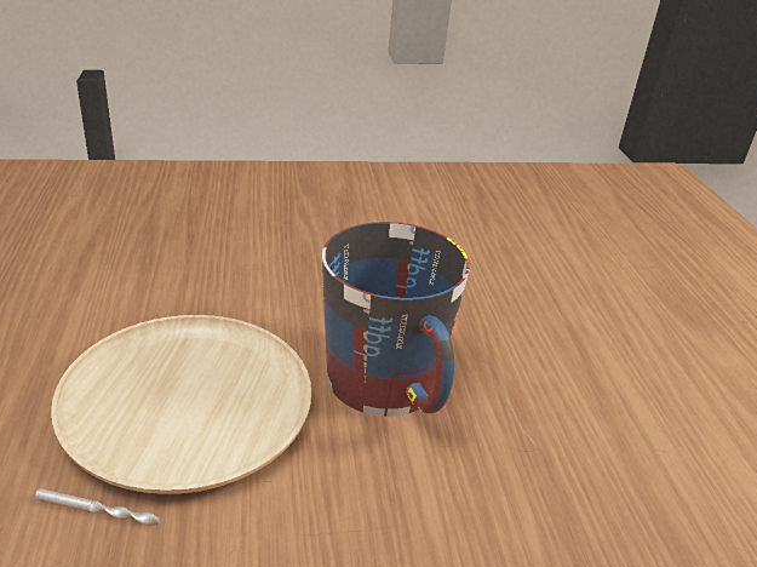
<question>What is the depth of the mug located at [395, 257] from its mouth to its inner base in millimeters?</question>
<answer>87</answer>
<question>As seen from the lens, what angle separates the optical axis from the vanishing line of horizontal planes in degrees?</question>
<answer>33</answer>
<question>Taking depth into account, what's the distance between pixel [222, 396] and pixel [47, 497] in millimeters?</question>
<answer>113</answer>
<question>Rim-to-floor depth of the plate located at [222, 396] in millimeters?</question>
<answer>10</answer>
